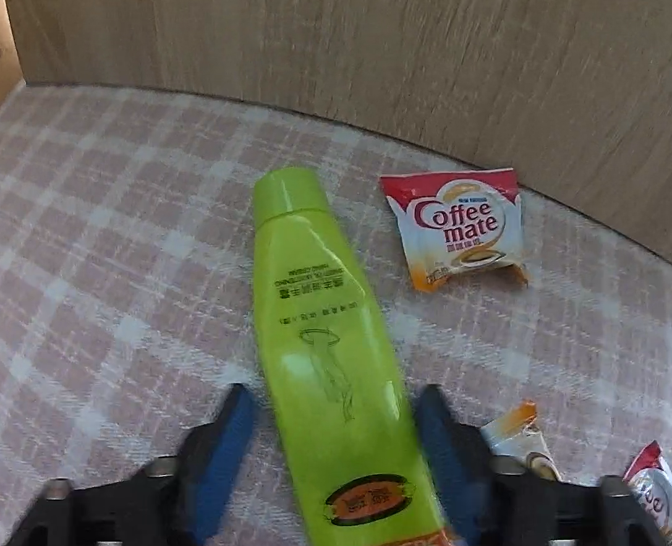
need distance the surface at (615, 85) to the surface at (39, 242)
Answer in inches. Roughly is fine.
It comes to 10 in.
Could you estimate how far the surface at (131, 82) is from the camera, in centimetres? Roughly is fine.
Roughly 20 cm from the viewpoint.
